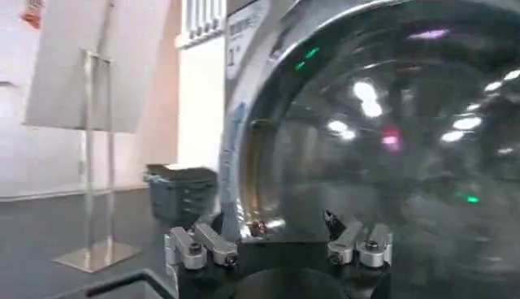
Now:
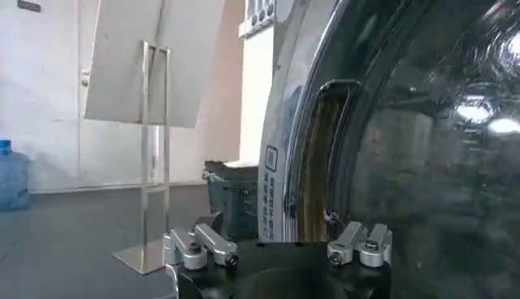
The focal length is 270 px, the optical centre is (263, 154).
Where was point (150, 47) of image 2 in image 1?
[93, 56]
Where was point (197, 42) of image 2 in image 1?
[139, 54]
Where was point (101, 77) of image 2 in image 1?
[42, 85]
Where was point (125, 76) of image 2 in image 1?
[67, 84]
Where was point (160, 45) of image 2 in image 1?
[103, 56]
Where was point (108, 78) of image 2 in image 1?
[49, 86]
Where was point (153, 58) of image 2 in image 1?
[95, 67]
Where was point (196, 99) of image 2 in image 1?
[138, 106]
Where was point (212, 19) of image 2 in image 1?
[153, 34]
